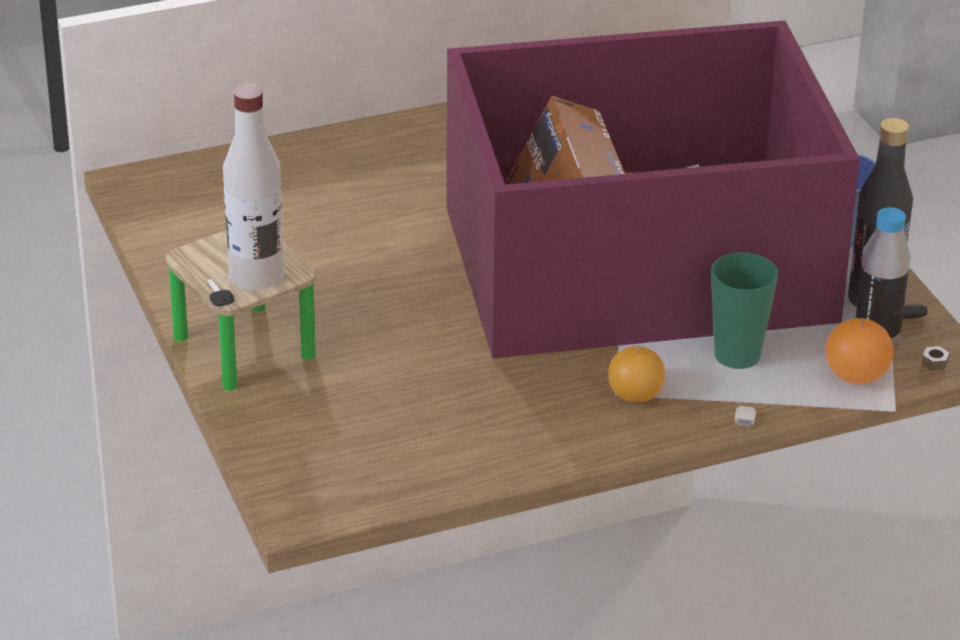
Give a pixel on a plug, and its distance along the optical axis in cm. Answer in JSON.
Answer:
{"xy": [745, 416], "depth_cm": 289.2}

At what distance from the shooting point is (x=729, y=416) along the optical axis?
2903 millimetres

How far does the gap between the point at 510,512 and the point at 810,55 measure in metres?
2.40

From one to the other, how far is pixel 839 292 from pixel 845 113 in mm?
1908

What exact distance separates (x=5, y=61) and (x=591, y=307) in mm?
2304

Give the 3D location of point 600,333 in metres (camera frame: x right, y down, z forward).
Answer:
(0.133, 0.015, 2.986)

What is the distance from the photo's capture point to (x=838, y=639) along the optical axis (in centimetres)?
376.1

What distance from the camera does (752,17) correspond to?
4976 millimetres

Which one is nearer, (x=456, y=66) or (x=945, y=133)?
(x=456, y=66)

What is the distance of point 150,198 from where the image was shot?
3.23 metres

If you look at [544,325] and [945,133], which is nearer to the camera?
[544,325]

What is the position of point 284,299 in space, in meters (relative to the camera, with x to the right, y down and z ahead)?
(-0.222, -0.023, 3.066)

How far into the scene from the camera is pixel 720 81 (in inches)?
124.59

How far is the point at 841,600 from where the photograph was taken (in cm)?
382.6

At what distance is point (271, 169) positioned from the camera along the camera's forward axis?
9.244ft

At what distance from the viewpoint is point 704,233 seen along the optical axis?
2.93 meters

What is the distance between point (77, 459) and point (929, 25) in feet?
5.46

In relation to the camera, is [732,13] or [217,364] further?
[732,13]
